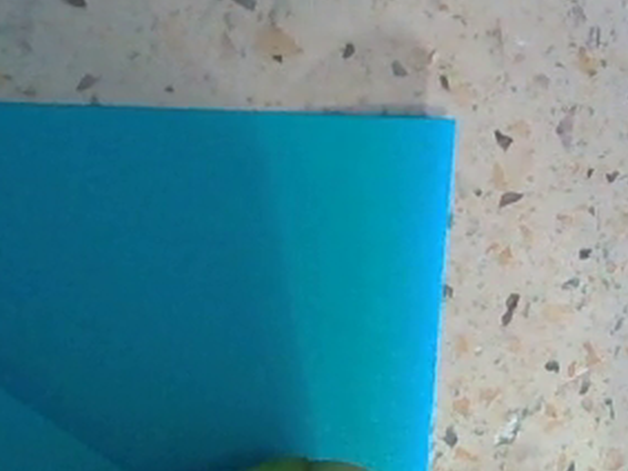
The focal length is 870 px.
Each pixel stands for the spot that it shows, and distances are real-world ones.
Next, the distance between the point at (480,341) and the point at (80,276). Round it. The straight-line distance between the point at (480,341) and the point at (80,276) is 2 inches.
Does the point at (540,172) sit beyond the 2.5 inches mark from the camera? Yes.
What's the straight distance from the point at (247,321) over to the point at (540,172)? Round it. Between the point at (247,321) and the point at (540,172), the distance is 2 inches.
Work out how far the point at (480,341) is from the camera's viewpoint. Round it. Seen from the camera, the point at (480,341) lies at a depth of 4 inches.
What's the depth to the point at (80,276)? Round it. Measured from the camera, the point at (80,276) is 3 inches away.
